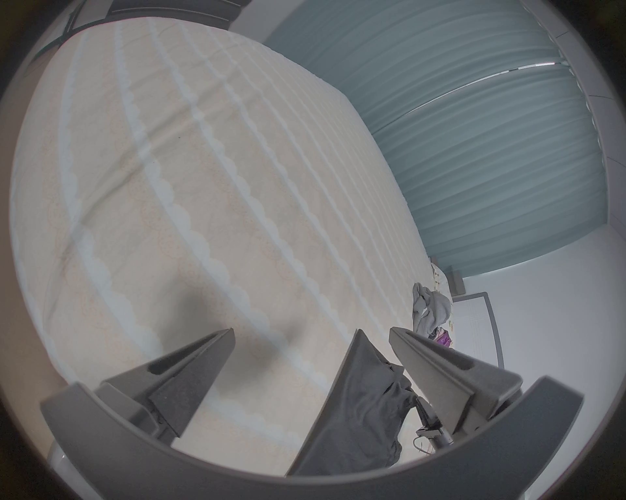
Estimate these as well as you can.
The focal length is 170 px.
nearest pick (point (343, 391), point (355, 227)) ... point (343, 391)
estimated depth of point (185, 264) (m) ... 0.113
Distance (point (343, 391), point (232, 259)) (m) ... 0.212
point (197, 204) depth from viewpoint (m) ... 0.132
